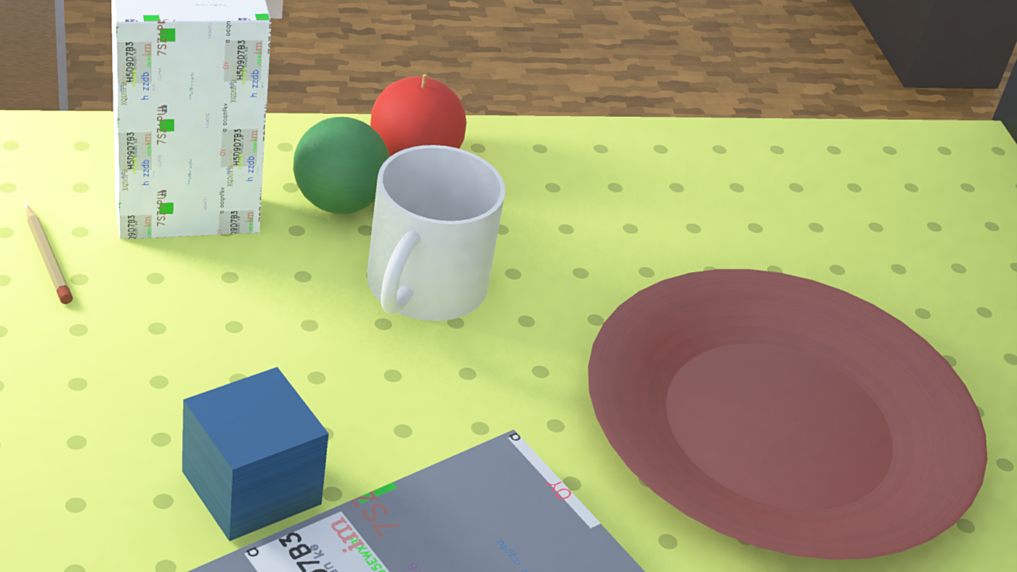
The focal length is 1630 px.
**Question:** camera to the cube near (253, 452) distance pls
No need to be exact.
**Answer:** Approximately 88 cm.

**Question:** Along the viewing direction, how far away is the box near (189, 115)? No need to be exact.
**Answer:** Its depth is about 103 cm.

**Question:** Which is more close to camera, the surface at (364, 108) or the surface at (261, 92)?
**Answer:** The surface at (261, 92) is closer.

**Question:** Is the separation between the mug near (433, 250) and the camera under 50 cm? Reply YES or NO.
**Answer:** NO

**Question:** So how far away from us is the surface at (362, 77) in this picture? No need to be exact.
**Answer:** Somewhere near 281 cm.

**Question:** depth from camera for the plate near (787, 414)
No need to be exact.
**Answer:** That's 104 cm.

